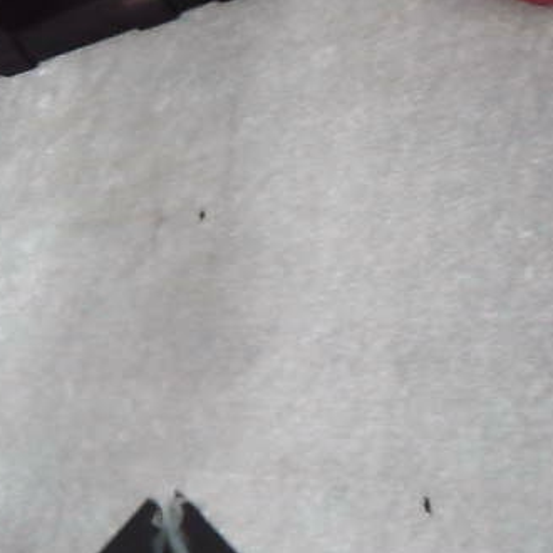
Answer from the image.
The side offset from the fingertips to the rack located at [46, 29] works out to 7.2cm left.
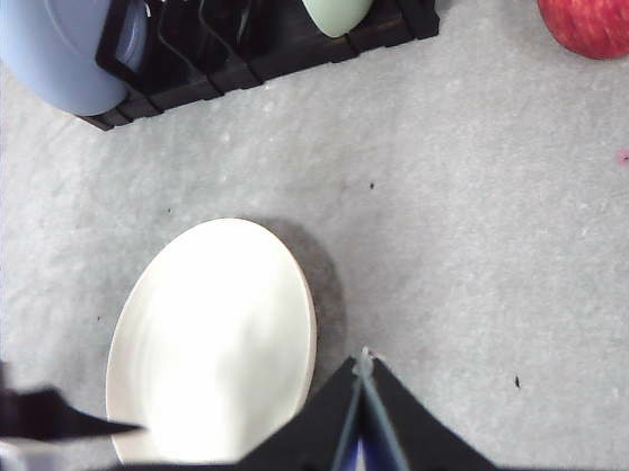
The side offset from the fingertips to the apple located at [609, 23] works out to 11.9cm right.
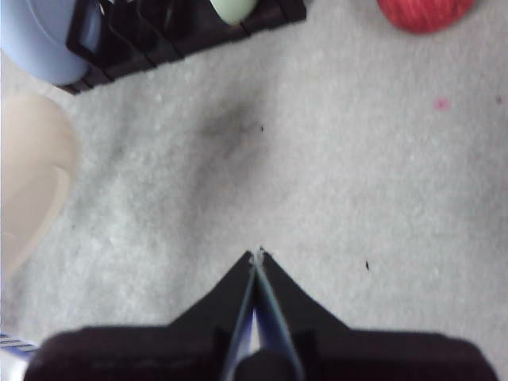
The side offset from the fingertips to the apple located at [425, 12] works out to 11.7cm right.
